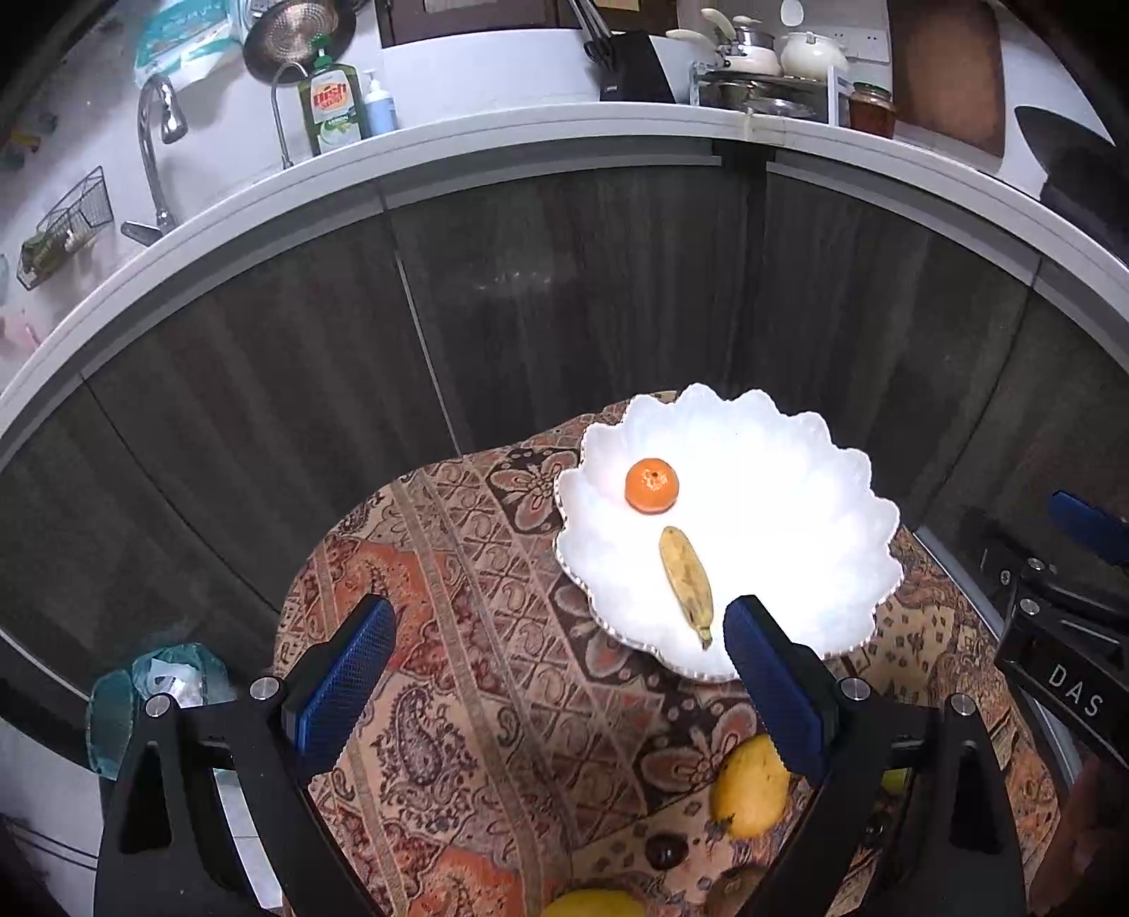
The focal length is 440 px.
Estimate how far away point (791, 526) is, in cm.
34.8
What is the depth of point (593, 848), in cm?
20.4
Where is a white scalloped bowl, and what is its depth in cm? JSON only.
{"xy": [782, 517], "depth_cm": 35.6}
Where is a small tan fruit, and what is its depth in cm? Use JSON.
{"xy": [750, 791], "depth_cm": 19.4}
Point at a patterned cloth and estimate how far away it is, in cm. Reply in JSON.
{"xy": [515, 756], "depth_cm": 25.3}
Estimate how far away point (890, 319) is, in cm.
33.5
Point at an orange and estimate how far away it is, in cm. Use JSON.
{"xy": [653, 482], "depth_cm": 35.9}
